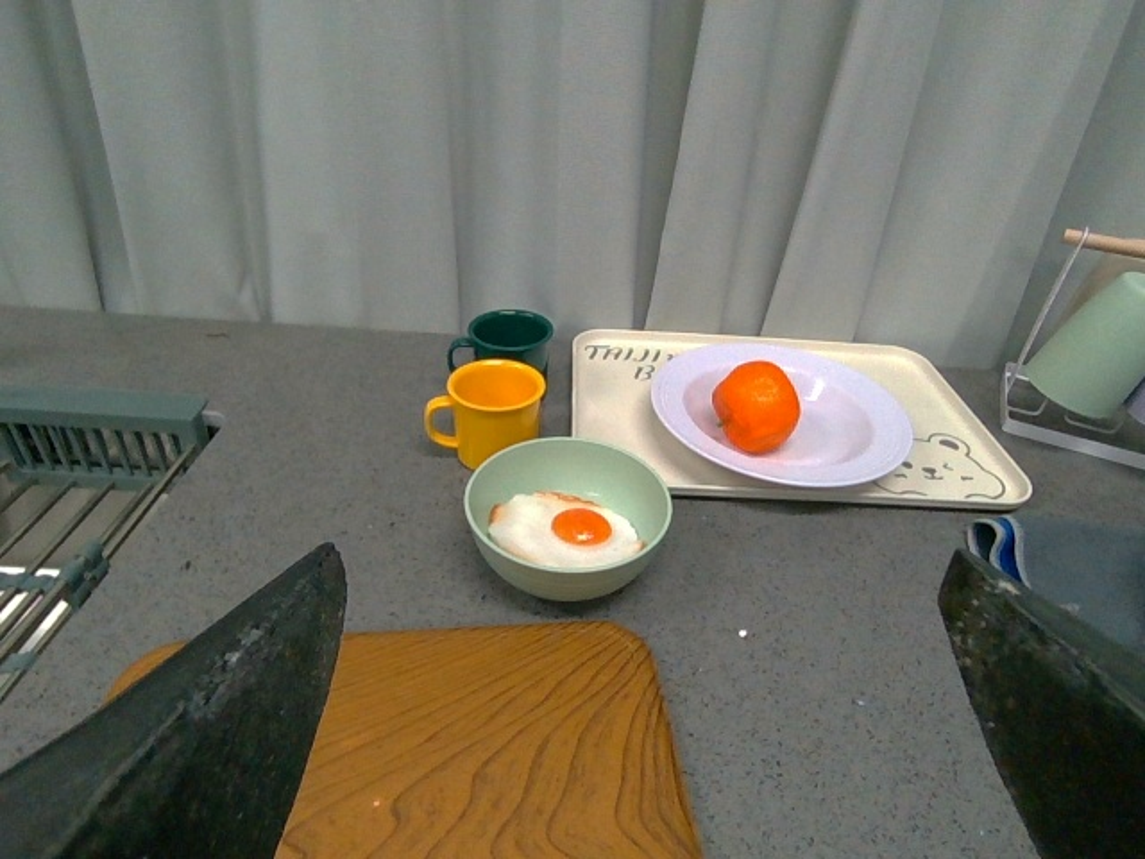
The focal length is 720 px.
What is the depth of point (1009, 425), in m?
0.670
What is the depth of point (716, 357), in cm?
70.6
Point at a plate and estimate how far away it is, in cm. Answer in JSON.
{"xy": [857, 439], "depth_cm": 62.9}
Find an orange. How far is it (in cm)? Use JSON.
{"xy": [757, 403], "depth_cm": 57.2}
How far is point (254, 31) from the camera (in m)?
0.622
